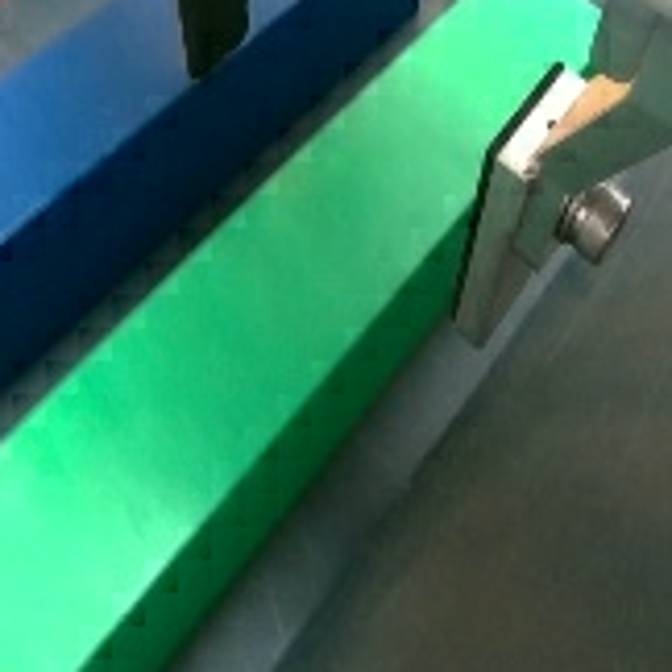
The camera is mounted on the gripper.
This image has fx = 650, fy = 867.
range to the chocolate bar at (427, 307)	Chocolate bar not visible.
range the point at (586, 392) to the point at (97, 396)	4.0 inches.
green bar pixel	(213, 450)
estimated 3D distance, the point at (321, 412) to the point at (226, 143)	3.1 inches.
